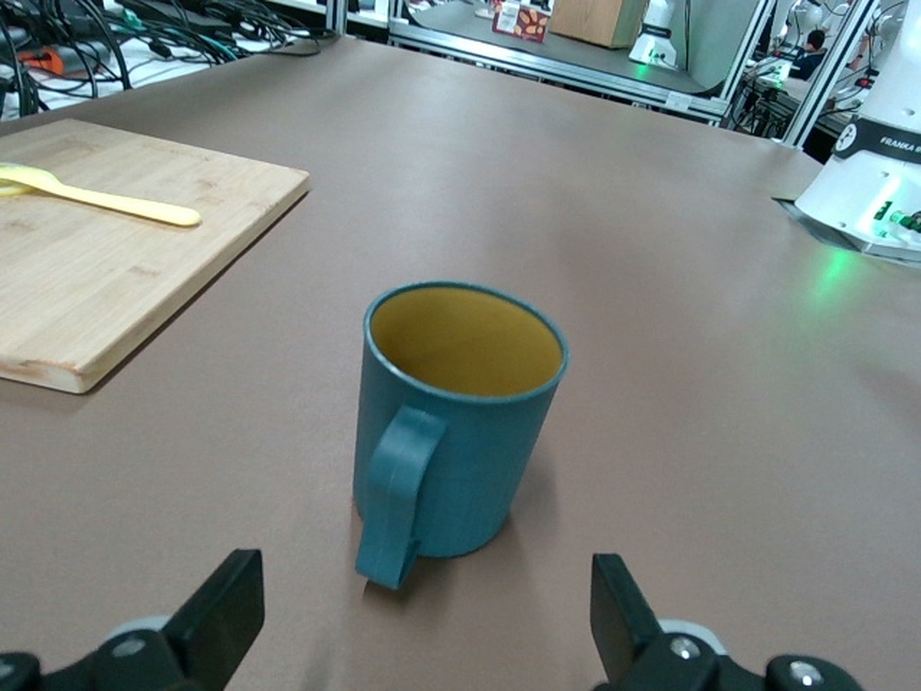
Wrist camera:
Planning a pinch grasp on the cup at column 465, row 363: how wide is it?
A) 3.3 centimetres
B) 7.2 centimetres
B)

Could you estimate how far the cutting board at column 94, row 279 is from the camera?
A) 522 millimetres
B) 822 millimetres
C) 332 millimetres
C)

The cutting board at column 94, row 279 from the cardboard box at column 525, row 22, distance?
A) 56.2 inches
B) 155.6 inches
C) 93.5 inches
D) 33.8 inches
C)

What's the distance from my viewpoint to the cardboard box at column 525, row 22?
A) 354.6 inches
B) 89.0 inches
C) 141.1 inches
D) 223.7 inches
B)

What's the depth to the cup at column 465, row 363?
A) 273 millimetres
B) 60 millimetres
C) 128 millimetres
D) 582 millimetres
A)

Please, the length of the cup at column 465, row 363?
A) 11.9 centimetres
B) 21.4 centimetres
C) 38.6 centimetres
A)

